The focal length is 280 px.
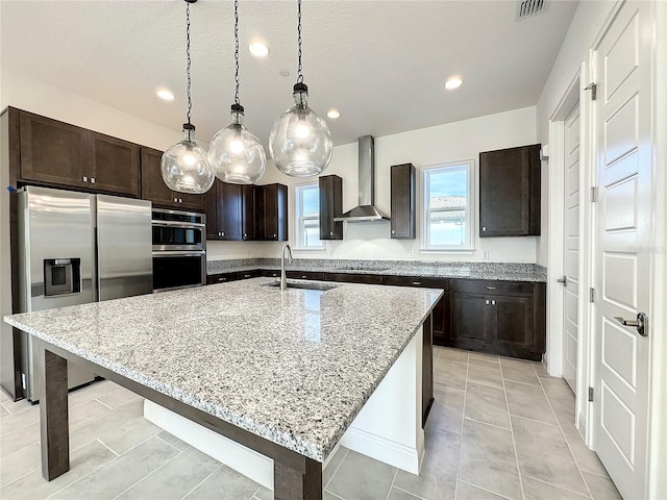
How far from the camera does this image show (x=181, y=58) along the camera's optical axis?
2.50 m

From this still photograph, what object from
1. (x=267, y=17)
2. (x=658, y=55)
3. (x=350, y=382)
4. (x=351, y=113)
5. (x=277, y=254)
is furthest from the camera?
(x=277, y=254)

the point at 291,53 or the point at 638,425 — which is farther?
the point at 291,53

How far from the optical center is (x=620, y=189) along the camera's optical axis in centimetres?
140

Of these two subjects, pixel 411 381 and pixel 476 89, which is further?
pixel 476 89

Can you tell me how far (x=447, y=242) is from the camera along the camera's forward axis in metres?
3.98

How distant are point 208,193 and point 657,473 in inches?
185

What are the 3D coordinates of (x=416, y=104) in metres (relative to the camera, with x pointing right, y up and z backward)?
(0.99, 1.73, -3.36)

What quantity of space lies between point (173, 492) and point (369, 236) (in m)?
3.68

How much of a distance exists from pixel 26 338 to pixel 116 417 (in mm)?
1118

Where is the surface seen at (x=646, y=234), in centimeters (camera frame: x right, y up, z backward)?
(131, 6, -118)

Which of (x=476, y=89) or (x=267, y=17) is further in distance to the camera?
(x=476, y=89)

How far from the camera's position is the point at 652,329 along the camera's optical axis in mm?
1122

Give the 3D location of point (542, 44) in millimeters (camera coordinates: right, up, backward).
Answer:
(1729, 1703, -2330)

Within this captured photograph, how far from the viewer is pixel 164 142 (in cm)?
397

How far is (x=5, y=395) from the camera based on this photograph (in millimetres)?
2443

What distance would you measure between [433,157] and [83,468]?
4540 millimetres

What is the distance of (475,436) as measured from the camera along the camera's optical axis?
183cm

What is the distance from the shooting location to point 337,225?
457 cm

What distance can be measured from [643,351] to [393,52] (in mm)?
2596

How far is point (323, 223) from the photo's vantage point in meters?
4.55

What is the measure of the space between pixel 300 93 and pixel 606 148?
1712 millimetres

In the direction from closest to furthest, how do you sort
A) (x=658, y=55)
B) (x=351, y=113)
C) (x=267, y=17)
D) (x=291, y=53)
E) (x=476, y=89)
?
1. (x=658, y=55)
2. (x=267, y=17)
3. (x=291, y=53)
4. (x=476, y=89)
5. (x=351, y=113)
